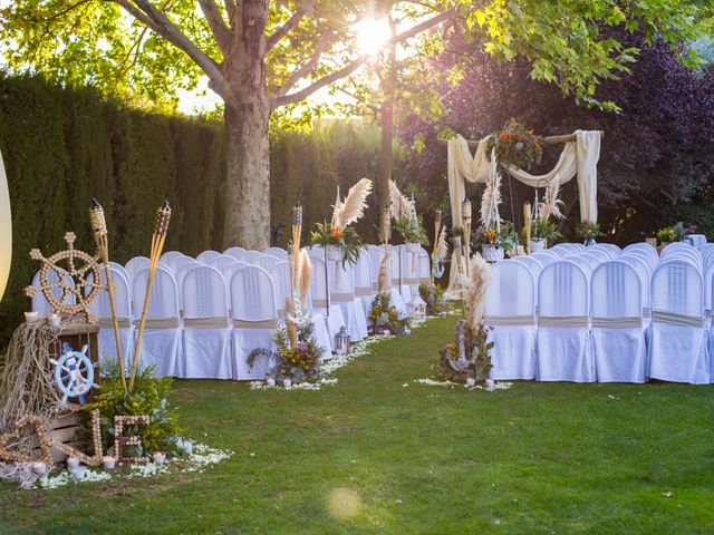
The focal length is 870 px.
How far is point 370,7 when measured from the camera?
12.5m

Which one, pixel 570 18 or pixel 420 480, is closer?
pixel 420 480

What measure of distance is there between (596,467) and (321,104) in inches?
498

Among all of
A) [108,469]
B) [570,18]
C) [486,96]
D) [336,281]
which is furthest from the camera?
[486,96]

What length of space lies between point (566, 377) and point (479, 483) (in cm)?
318

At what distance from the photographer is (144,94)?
52.3 feet

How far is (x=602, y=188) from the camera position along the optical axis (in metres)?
17.2

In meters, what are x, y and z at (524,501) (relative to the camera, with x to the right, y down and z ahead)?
(0.80, 1.12, 4.16)

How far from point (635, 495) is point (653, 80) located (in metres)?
14.5

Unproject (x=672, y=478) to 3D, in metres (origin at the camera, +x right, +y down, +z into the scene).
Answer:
(1.63, 1.09, 4.49)

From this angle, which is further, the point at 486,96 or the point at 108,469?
the point at 486,96

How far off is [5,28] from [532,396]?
1023cm

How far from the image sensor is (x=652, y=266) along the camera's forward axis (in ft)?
28.4

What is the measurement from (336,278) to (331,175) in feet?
27.8

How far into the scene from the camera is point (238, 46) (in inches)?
459

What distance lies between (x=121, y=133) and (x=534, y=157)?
6052 mm

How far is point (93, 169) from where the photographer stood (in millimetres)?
10750

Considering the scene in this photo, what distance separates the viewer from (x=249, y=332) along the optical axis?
7.81 m

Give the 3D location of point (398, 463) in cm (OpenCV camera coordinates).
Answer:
(24, 110, 488)

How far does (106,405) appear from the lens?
16.4 ft

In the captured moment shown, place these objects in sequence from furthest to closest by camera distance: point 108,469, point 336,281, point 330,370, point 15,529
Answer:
point 336,281 → point 330,370 → point 108,469 → point 15,529

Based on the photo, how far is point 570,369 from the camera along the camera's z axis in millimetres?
7418

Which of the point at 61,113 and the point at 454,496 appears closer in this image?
the point at 454,496
